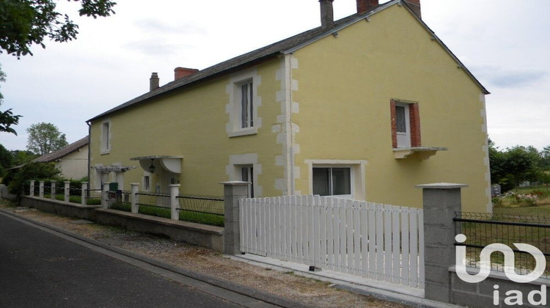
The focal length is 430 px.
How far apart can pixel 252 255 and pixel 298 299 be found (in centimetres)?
295

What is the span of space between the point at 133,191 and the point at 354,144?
692 centimetres

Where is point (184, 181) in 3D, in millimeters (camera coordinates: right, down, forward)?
(-2944, 894, 14047)

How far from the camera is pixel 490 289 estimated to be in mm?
5043

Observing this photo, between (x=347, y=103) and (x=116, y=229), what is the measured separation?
7965 mm

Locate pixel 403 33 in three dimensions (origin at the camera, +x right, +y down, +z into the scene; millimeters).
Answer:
(3846, -3605, 12914)

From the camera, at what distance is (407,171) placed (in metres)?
12.4

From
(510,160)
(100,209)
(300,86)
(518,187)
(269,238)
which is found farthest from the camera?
(518,187)

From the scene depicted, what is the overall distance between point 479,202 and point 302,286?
9.68 meters

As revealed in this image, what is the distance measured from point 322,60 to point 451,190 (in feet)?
20.2

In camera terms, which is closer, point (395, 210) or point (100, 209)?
point (395, 210)

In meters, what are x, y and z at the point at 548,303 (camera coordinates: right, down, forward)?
(2.91, 1.59, 4.59)

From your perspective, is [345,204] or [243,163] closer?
[345,204]

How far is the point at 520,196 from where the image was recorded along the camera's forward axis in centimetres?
2191

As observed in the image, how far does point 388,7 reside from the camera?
1248cm

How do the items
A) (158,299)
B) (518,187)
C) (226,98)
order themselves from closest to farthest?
(158,299) → (226,98) → (518,187)

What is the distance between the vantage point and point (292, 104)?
10195 millimetres

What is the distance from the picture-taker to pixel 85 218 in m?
16.3

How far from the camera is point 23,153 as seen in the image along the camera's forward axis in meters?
50.7

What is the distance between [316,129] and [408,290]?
527 centimetres

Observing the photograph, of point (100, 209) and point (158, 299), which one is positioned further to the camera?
point (100, 209)

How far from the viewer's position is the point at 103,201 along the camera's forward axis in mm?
15625

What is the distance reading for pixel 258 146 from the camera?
10961mm
